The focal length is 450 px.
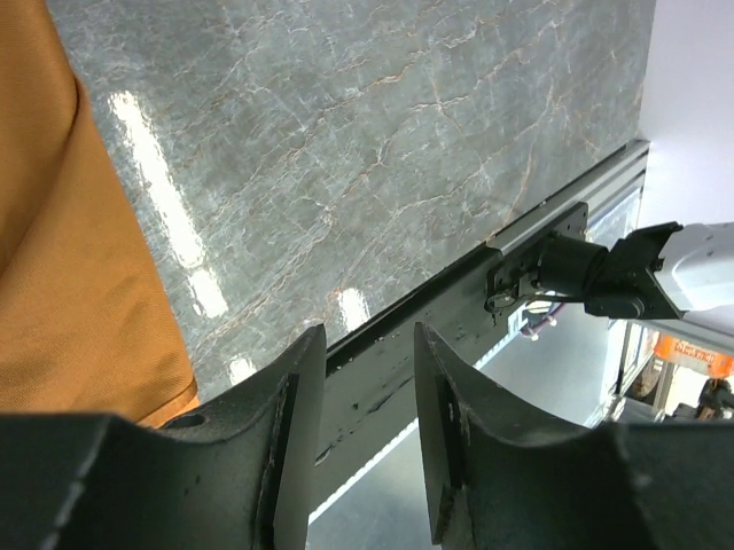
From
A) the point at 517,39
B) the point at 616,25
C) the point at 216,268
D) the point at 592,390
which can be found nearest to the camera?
the point at 216,268

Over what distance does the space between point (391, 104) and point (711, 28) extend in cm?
48.9

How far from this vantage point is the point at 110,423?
34mm

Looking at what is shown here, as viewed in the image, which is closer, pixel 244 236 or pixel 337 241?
pixel 244 236

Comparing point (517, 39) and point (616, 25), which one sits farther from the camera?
point (616, 25)

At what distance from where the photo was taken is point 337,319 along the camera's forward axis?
1.082ft

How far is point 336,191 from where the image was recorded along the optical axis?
0.965ft

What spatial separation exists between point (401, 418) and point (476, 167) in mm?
238

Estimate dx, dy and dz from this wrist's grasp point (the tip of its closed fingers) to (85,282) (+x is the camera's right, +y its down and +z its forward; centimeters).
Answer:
(-12.3, -1.6, 4.3)

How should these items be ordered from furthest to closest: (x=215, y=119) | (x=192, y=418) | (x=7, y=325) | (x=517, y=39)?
1. (x=517, y=39)
2. (x=215, y=119)
3. (x=7, y=325)
4. (x=192, y=418)

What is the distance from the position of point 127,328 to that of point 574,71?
46.4 cm

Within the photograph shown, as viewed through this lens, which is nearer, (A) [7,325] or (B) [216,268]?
(A) [7,325]

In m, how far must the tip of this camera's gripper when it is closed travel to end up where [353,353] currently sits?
0.21

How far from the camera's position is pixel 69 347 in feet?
0.65

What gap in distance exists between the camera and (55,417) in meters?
0.03

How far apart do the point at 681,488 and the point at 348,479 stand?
0.40m

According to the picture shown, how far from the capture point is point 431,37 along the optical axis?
31.0cm

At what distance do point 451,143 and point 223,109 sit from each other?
0.623 ft

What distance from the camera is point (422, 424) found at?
119mm

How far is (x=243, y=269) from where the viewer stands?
0.27 m

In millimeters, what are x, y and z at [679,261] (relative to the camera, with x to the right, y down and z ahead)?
(254, -12, 370)

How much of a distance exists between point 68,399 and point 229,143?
14.5 centimetres

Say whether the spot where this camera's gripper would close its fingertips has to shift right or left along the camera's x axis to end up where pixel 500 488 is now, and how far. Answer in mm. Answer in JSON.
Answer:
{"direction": "right", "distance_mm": 17}

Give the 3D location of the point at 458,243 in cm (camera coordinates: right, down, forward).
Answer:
(7.6, -3.0, 40.4)

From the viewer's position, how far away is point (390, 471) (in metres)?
0.44

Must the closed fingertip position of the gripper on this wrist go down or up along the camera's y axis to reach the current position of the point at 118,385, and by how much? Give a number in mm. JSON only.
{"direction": "down", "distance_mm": 34}

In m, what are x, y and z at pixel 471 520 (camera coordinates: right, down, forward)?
(0.014, 0.036, 0.066)
